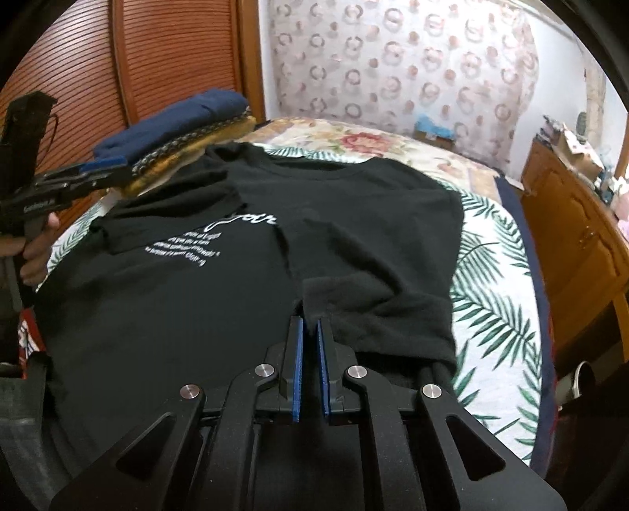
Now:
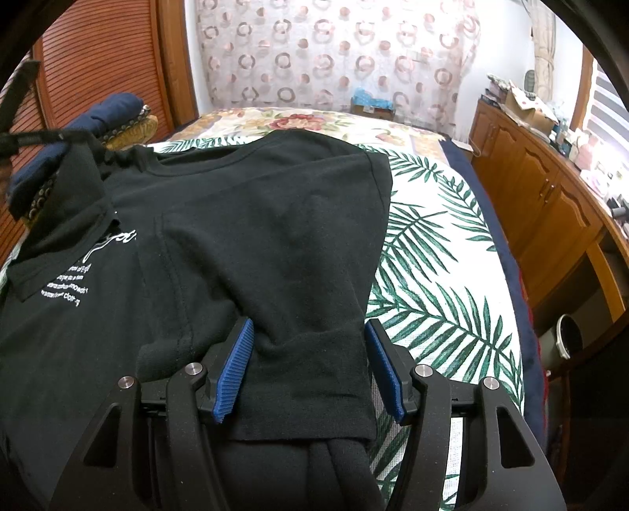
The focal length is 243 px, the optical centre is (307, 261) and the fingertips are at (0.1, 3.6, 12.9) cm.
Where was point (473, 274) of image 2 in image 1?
[513, 288]
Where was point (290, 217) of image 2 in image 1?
[398, 229]
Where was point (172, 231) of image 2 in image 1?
[312, 222]
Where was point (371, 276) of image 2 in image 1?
[451, 277]
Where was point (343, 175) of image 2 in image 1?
[432, 205]
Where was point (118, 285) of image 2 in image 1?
[257, 255]
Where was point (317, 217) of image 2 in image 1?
[418, 233]
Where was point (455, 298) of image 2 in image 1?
[500, 301]
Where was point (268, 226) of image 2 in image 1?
[383, 232]
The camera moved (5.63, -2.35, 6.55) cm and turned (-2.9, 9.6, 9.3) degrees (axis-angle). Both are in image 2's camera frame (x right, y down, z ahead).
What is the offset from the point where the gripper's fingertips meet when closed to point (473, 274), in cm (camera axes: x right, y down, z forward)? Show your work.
Same point in image 1: (513, 288)
Lens distortion: too large to triangulate
Depth ≈ 14.8 cm
Right of the camera ≈ 12.2 cm
Down from the camera ≈ 1.0 cm
Offset = (right, down, depth) − fingertips = (12.2, 1.0, 14.8) − (0.1, 3.6, 12.9) = (12.1, -2.6, 1.9) cm
If I closed now, would that point be between the fingertips? no
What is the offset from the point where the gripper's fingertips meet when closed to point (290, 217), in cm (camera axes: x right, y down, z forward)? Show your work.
Same point in image 1: (398, 229)
Lens distortion: too large to triangulate
Depth ≈ 16.3 cm
Right of the camera = (x − centre x) × depth / focal length = (290 − 307) × 16.3 / 243 = -1.1 cm
Down from the camera = (y − centre y) × depth / focal length = (217 − 261) × 16.3 / 243 = -3.0 cm
Offset = (right, down, depth) − fingertips = (-1.1, -3.0, 16.3) − (0.1, 3.6, 12.9) = (-1.2, -6.6, 3.4) cm
If I closed now, would that point be between the fingertips? no
